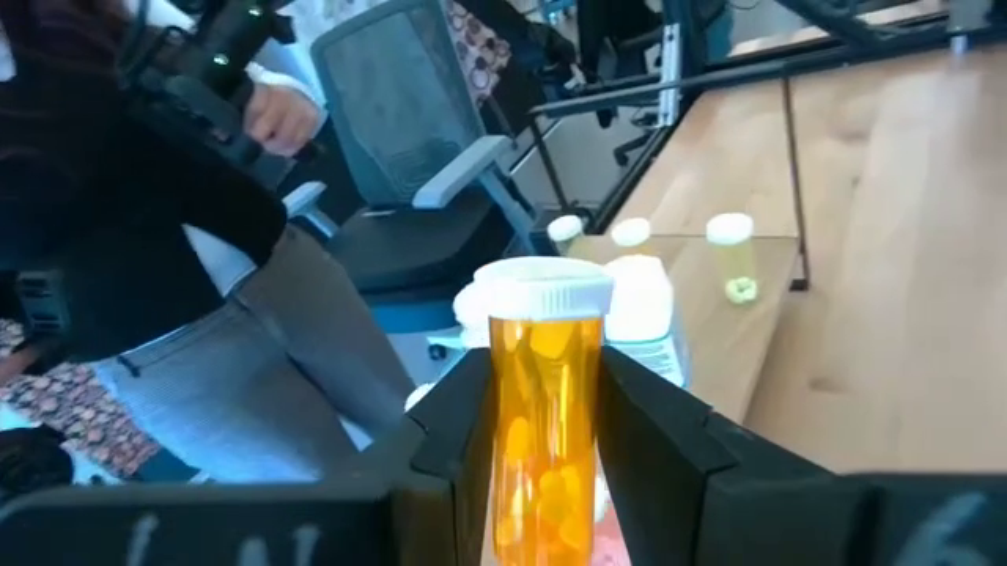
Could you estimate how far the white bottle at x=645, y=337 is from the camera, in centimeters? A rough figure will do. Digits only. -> 28
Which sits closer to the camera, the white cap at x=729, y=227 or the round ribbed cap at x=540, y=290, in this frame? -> round ribbed cap
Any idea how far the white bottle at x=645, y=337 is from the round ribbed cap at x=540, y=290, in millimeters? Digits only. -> 209
